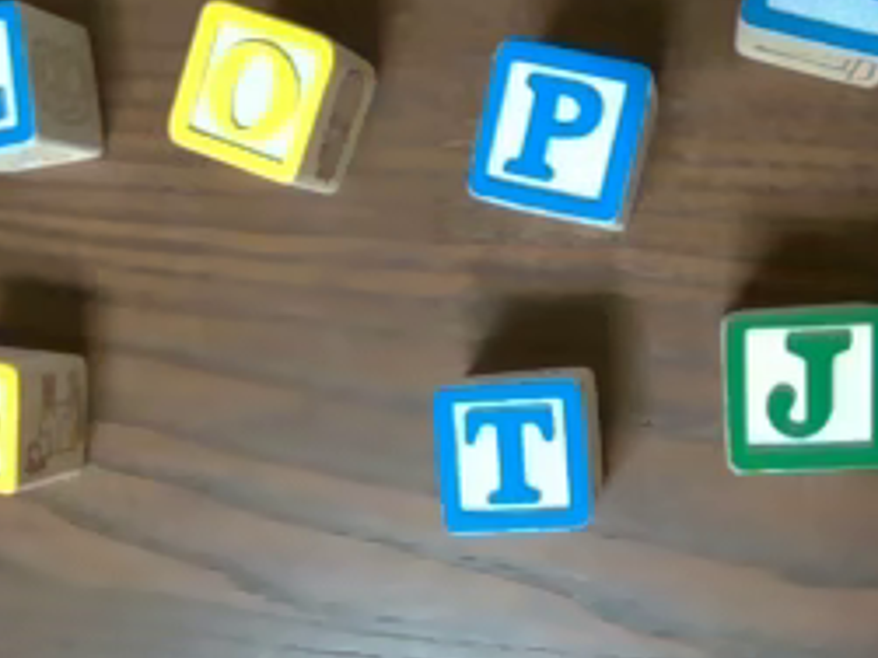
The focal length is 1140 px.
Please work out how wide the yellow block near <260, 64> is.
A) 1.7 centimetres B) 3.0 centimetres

B) 3.0 centimetres

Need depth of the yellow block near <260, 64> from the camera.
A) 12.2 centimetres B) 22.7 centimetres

B) 22.7 centimetres

